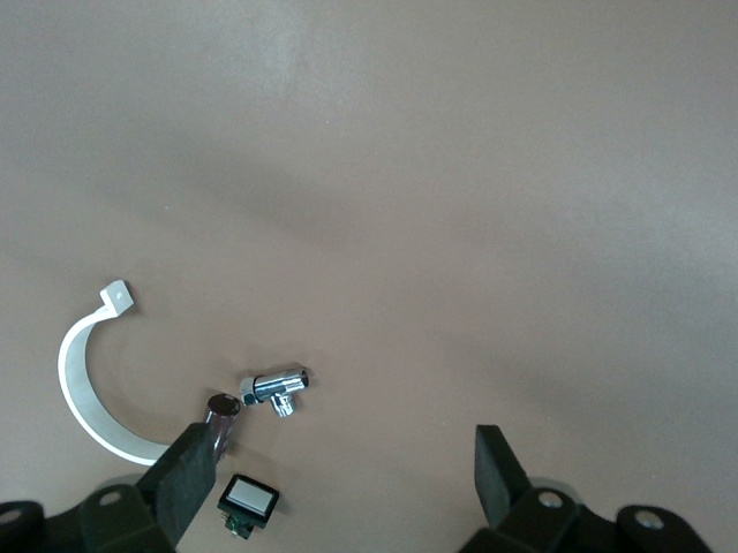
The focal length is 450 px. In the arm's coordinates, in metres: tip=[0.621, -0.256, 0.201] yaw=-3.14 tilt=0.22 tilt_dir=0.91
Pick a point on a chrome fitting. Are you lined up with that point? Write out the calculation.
Chrome fitting: pixel (278, 387)
Going straight down, the gripper lands at: (395, 291)
Error right in the image ≈ -0.099 m
Error up in the image ≈ -0.085 m
Image right, in the arm's axes = (cos(yaw), sin(yaw)) = (cos(-3.14), sin(-3.14)) = (-1.000, -0.002)
Image up, in the arm's axes = (-sin(yaw), cos(yaw)) = (0.002, -1.000)
Move = error right × image right + error up × image up = -0.099 × (-1.000, -0.002) + (-0.085) × (0.002, -1.000) = (0.099, 0.085) m
Target = tip + move = (0.621, -0.256) + (0.099, 0.085) = (0.720, -0.171) m
Distance to move = √(0.099² + 0.085²) = 0.130 m
Lined up (within 0.02 m)? 0.130 ≥ 0.02, so no
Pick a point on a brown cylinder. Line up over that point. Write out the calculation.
Brown cylinder: pixel (221, 409)
Going straight down, the gripper lands at: (395, 291)
Error right in the image ≈ -0.155 m
Error up in the image ≈ -0.110 m
Image right, in the arm's axes = (cos(yaw), sin(yaw)) = (cos(-3.14), sin(-3.14)) = (-1.000, -0.002)
Image up, in the arm's axes = (-sin(yaw), cos(yaw)) = (0.002, -1.000)
Move = error right × image right + error up × image up = -0.155 × (-1.000, -0.002) + (-0.110) × (0.002, -1.000) = (0.155, 0.110) m
Target = tip + move = (0.621, -0.256) + (0.155, 0.110) = (0.776, -0.146) m
Distance to move = √(0.155² + 0.110²) = 0.190 m
Already lined up (within 0.02 m)? 0.190 ≥ 0.02, so no
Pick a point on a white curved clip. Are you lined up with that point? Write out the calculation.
White curved clip: pixel (88, 385)
Going straight down, the gripper lands at: (395, 291)
Error right in the image ≈ -0.303 m
Error up in the image ≈ -0.105 m
Image right, in the arm's axes = (cos(yaw), sin(yaw)) = (cos(-3.14), sin(-3.14)) = (-1.000, -0.002)
Image up, in the arm's axes = (-sin(yaw), cos(yaw)) = (0.002, -1.000)
Move = error right × image right + error up × image up = -0.303 × (-1.000, -0.002) + (-0.105) × (0.002, -1.000) = (0.303, 0.106) m
Target = tip + move = (0.621, -0.256) + (0.303, 0.106) = (0.924, -0.150) m
Distance to move = √(0.303² + 0.106²) = 0.321 m
Lined up (within 0.02 m)? 0.321 ≥ 0.02, so no
